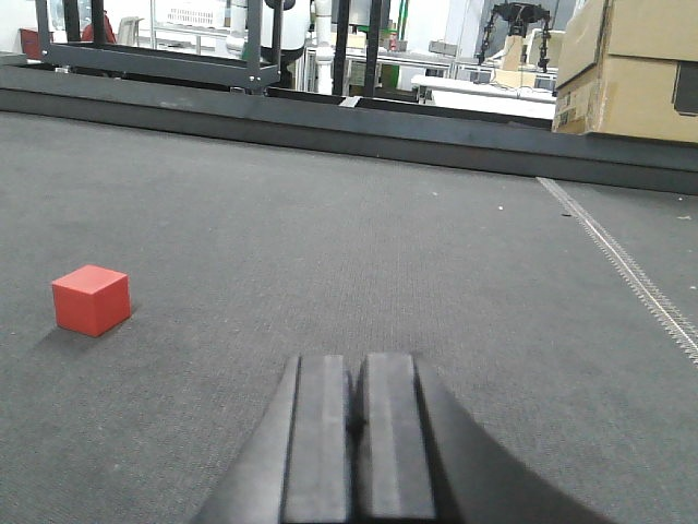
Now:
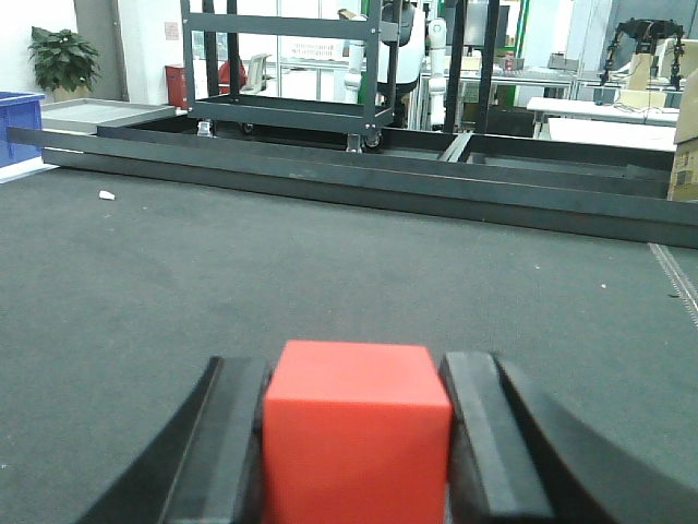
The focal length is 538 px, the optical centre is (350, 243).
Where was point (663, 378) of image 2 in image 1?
[568, 279]
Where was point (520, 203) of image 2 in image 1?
[415, 137]
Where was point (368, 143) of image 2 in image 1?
[253, 93]
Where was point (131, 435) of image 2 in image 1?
out of view
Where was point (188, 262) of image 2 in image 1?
[28, 183]
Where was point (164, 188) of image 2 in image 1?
[3, 117]
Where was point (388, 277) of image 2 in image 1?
[278, 200]
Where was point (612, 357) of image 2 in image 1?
[516, 263]
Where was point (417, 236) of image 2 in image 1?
[309, 167]
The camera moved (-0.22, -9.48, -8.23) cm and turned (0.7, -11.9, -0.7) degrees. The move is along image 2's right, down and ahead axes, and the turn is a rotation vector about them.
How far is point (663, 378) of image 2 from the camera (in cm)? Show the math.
In image 1: (568, 279)
Lens distortion: small
Without the rotation = (568, 279) rotated by (-0.7, 11.9, 0.7) degrees = (712, 294)
Shift in y = 294 - 378 = -84 px
Pixels from centre = 294 - 243 = 51 px
Depth = (focal length · move down - pixels from centre · move ahead) / shift = (538 · (-9.48) - 51 · (-8.23)) / (-84) = (-5100.24 - (-419.73)) / (-84) = -4680.51 / (-84) = 55.7 cm
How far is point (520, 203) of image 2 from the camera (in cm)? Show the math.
In image 1: (415, 137)
Lens distortion: small
Without the rotation = (415, 137) rotated by (-0.7, 11.9, 0.7) degrees = (534, 140)
Shift in y = 140 - 203 = -63 px
Pixels from centre = 140 - 243 = -103 px
Depth = (focal length · move down - pixels from centre · move ahead) / shift = (538 · (-9.48) - (-103) · (-8.23)) / (-63) = (-5100.24 - 847.69) / (-63) = -5947.93 / (-63) = 94.4 cm
